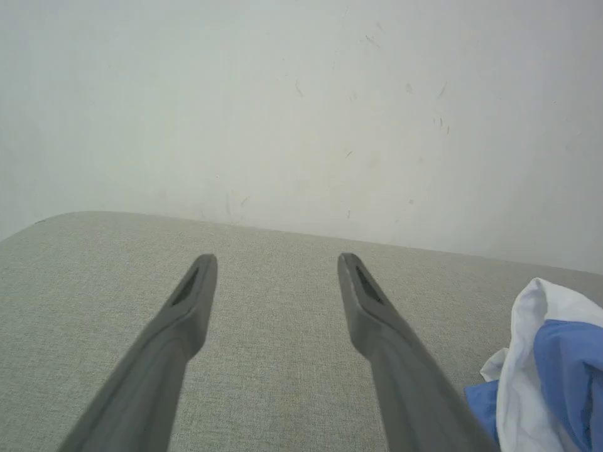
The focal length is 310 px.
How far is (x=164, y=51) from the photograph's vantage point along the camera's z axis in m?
0.500

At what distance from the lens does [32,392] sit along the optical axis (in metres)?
0.215

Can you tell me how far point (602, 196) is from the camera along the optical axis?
0.655 meters

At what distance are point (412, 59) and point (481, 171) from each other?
26.0 cm

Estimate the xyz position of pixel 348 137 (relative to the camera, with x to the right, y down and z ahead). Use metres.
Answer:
(0.088, -0.166, 0.581)

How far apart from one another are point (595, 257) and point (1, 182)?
1.321m

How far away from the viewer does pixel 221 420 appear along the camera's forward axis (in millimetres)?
219

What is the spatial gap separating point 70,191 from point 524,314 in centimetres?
75.0

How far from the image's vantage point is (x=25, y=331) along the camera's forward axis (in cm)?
26.3

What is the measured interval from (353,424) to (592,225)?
773mm

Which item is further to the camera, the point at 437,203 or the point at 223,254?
the point at 437,203

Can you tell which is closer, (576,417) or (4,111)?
(576,417)

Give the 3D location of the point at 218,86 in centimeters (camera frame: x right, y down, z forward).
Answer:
(-14.6, -24.5, 53.1)

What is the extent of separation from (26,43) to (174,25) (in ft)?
0.856

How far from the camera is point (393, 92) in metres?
0.547

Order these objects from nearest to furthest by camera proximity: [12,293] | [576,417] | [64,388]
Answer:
1. [576,417]
2. [64,388]
3. [12,293]

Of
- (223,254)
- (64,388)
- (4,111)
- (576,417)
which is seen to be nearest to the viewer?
(576,417)

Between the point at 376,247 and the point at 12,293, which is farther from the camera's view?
the point at 376,247

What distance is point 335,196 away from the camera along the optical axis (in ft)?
2.081

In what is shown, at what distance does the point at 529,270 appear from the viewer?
1.592ft

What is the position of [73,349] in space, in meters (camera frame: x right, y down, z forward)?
(-0.194, 0.106, 0.253)

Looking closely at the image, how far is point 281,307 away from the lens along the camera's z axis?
0.335m

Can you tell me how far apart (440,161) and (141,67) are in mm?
573
